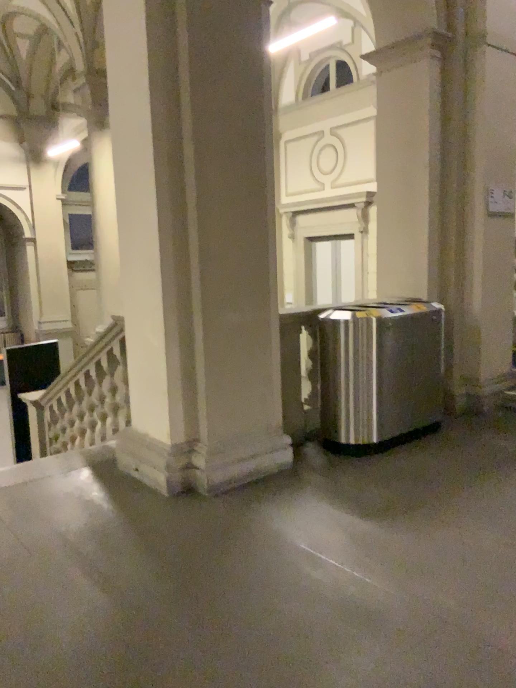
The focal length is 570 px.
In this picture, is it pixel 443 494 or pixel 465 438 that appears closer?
pixel 443 494

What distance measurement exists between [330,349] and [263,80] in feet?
6.03

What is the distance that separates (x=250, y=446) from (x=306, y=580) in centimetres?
128

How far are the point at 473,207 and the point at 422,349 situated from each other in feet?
4.85

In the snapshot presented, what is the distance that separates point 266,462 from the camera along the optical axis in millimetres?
3713

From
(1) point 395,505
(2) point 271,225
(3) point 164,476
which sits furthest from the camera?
(2) point 271,225

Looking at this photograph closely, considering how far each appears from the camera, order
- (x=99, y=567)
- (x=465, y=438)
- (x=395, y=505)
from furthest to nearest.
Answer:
(x=465, y=438)
(x=395, y=505)
(x=99, y=567)

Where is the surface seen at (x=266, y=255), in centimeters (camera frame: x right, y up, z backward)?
(6, 53, -376)

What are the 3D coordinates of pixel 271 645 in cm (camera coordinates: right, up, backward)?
(5, -112, -209)

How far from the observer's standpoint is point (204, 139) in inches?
131

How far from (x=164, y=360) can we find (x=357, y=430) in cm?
144

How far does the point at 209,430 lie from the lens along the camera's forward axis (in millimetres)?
3551

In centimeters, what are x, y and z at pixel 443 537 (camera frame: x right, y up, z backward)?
(93, -100, -285)

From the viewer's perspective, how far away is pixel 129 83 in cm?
339

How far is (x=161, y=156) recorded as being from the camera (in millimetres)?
3346

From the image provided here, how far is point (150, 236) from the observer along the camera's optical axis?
344 centimetres

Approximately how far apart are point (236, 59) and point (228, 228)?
1017 mm

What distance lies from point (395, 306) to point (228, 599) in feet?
8.06

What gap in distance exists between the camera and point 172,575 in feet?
8.44

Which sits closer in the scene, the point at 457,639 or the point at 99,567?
the point at 457,639

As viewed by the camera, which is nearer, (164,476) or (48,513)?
(48,513)

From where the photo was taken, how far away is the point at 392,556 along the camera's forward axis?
2.68m

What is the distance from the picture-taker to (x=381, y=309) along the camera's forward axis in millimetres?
4016
